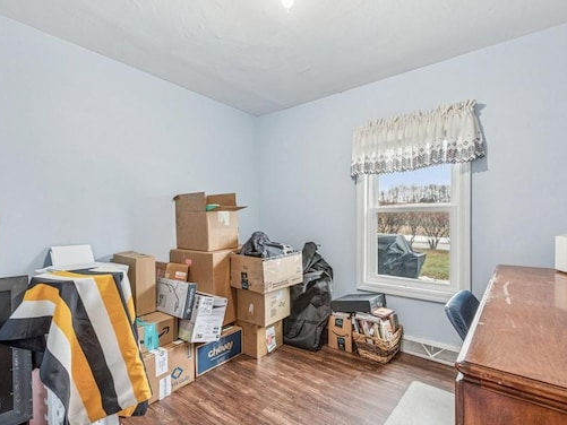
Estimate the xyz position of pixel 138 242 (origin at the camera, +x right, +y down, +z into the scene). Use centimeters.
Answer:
(-123, 26, 249)

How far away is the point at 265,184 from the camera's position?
3613mm

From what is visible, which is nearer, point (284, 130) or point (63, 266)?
point (63, 266)

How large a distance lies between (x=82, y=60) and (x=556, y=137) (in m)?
3.35

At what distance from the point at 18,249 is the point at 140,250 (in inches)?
32.1

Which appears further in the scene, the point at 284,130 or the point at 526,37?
the point at 284,130

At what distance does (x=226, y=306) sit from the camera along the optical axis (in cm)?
254

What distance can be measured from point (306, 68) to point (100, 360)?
246cm

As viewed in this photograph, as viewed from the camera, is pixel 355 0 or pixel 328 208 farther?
pixel 328 208

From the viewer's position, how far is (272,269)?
2.50 m

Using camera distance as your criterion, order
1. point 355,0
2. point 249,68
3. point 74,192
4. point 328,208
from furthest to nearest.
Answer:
point 328,208
point 249,68
point 74,192
point 355,0

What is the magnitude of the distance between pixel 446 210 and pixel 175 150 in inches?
96.4

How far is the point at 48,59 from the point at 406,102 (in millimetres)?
2720

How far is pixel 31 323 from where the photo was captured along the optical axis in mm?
1240

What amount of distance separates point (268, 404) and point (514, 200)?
2.23m

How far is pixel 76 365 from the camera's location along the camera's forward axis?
4.25ft

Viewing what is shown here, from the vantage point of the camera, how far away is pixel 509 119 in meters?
2.21

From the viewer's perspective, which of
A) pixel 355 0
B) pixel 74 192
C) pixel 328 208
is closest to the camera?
pixel 355 0

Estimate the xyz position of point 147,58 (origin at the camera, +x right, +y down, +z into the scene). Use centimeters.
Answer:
(-106, -119, 234)

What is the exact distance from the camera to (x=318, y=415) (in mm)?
1791

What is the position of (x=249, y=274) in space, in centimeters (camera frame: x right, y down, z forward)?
(-29, 52, 249)

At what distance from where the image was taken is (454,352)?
7.81 feet

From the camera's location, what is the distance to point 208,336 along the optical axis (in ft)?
7.34
